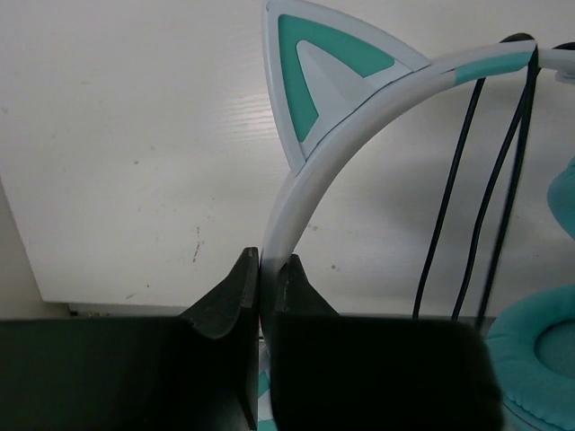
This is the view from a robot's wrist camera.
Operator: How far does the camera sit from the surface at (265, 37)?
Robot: 10.2 cm
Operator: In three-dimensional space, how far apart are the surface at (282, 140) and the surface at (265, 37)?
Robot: 3.0 cm
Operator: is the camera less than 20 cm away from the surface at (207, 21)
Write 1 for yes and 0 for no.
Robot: 0
